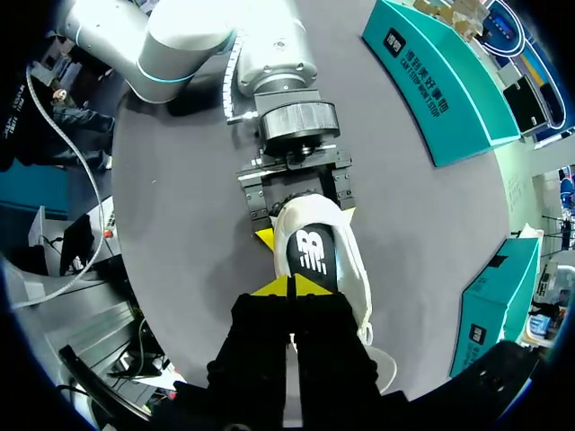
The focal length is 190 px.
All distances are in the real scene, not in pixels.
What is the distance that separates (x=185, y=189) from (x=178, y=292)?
164 mm

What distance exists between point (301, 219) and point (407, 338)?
1.112 feet

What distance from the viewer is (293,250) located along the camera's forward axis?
0.219 meters

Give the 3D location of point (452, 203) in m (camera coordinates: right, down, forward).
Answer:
(0.321, -0.007, 0.280)

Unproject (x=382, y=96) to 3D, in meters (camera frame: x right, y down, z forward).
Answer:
(0.176, -0.215, 0.294)

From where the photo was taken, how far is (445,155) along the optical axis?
0.250 metres

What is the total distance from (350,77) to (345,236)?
31.1 cm

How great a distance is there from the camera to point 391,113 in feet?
0.954

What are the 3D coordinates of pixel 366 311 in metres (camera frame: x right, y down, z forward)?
(0.076, 0.107, 0.164)

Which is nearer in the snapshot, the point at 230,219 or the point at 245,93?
the point at 245,93

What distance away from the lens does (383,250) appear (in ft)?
0.872

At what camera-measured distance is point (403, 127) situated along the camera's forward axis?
0.289m

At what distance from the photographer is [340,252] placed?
0.201 metres

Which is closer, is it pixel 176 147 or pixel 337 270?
pixel 337 270

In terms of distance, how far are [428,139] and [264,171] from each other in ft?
1.028

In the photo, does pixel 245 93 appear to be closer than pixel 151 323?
Yes

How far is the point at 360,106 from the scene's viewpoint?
288mm

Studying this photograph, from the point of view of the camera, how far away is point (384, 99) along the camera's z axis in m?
0.294

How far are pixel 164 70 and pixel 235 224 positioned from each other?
23.2 cm

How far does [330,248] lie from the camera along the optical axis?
8.70 inches
